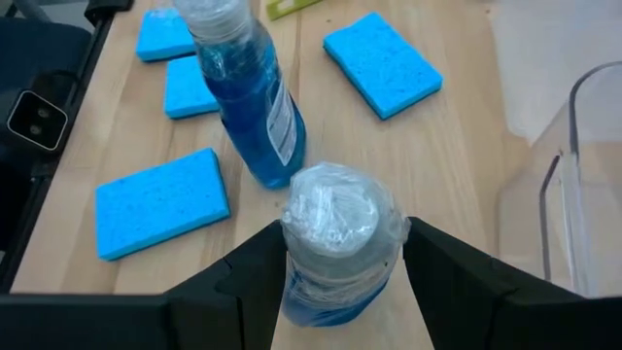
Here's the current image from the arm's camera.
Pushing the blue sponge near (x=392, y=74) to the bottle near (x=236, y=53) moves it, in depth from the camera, closer
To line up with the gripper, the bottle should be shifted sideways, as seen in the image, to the right.
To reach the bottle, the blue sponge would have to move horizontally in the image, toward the left.
